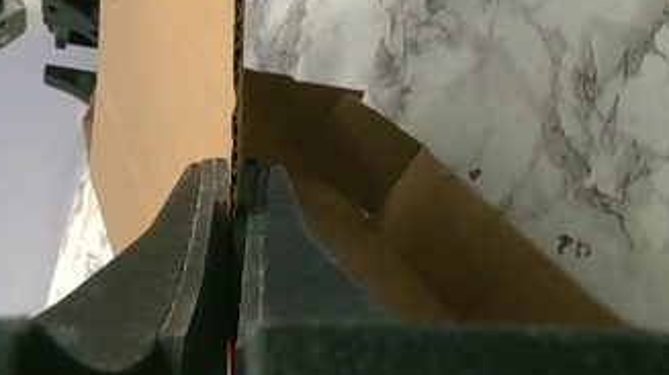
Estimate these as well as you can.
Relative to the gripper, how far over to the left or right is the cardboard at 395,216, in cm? 7.8 cm to the right
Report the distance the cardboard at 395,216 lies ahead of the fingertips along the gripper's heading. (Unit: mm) 166 mm
